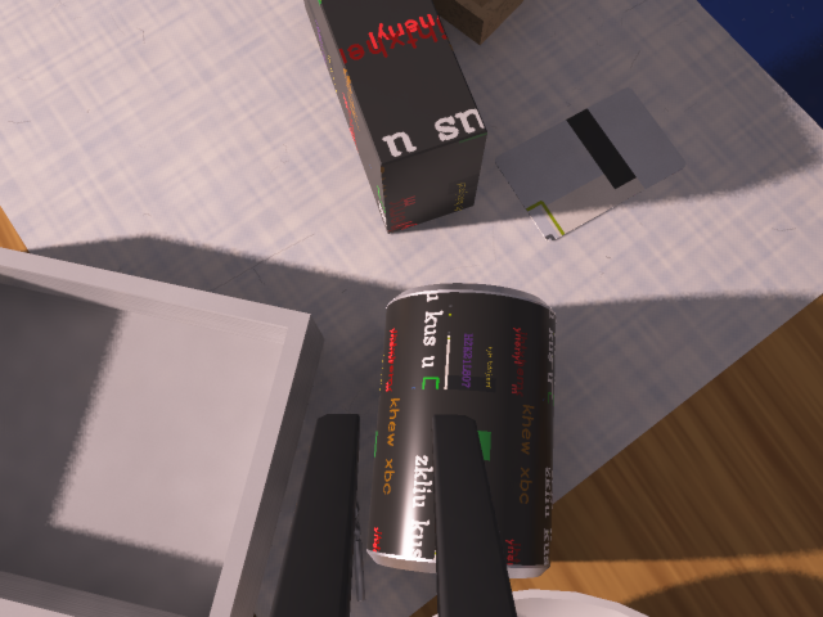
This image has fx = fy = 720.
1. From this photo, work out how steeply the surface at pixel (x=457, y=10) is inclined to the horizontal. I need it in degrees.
89
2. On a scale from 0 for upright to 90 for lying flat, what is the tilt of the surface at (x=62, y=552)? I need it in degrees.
90
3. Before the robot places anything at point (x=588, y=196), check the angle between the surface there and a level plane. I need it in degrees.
0
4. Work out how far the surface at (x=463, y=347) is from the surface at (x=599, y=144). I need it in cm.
16.4
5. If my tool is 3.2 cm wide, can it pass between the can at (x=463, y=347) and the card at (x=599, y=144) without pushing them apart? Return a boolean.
true
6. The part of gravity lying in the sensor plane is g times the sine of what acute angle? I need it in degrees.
15
